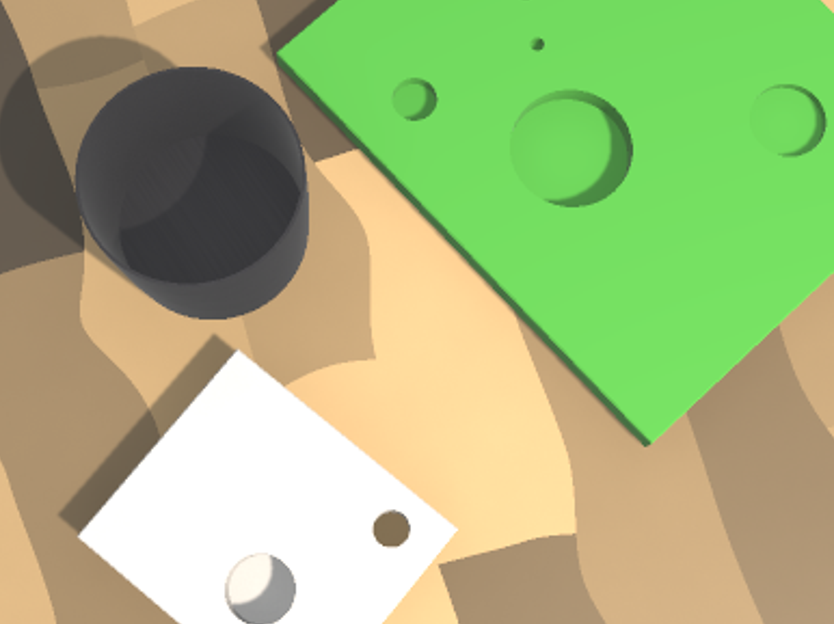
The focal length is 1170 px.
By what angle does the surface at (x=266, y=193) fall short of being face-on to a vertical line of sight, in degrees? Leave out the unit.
0
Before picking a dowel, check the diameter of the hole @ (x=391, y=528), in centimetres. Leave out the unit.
1.1
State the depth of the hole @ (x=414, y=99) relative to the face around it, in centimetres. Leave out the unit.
0.5
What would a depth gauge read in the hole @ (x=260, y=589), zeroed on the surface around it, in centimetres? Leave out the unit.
1.1
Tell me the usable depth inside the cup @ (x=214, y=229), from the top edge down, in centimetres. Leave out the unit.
4.4
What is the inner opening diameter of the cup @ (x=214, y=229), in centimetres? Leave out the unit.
6.1
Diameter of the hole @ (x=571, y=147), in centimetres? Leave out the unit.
3.8
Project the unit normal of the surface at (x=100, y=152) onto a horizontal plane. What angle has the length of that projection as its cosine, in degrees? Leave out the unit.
1
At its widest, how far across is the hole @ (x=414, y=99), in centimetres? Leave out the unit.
1.4
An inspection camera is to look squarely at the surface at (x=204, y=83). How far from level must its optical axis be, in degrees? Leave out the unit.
1
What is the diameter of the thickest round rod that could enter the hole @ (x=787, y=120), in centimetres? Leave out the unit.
2.4
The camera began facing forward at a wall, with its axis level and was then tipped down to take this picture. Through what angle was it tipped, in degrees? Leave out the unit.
77
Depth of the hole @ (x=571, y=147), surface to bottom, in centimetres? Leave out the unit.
0.8
